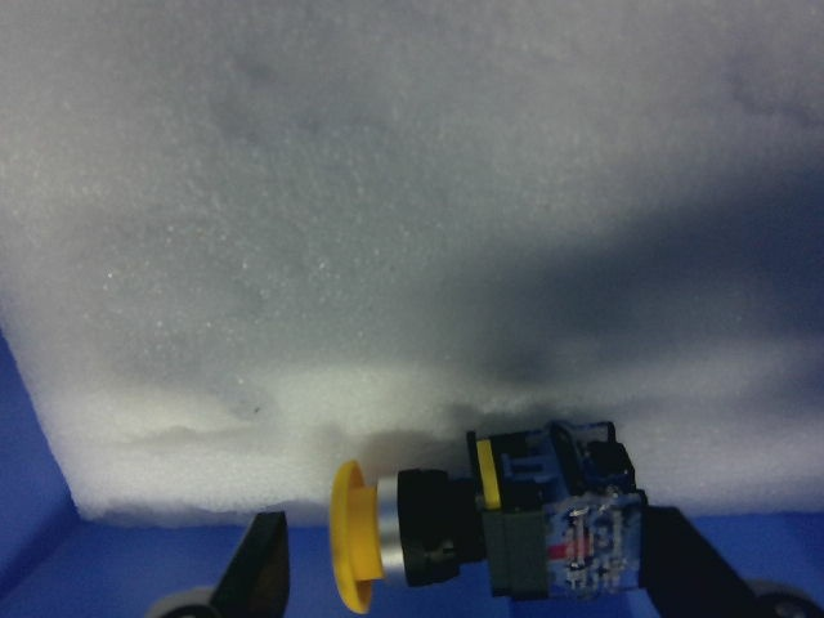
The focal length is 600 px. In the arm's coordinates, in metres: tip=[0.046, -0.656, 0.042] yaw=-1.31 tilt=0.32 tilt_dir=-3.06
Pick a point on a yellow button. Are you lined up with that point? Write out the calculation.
Yellow button: pixel (491, 533)
Going straight down, the gripper lands at: (461, 525)
Gap right in the picture ≈ 0.007 m
Gap up in the picture ≈ 0.007 m
Picture right, in the arm's axes = (cos(yaw), sin(yaw)) = (cos(-1.31), sin(-1.31)) = (0.258, -0.966)
Picture up, in the arm's axes = (-sin(yaw), cos(yaw)) = (0.966, 0.258)
Move = gap right × picture right + gap up × picture up = 0.007 × (0.258, -0.966) + 0.007 × (0.966, 0.258) = (0.009, -0.005) m
Goal = tip + move = (0.046, -0.656) + (0.009, -0.005) = (0.055, -0.661) m
Length of the move = √(0.009² + (-0.005)²) = 0.010 m
Lined up (within 0.02 m)? 0.010 < 0.02, so yes
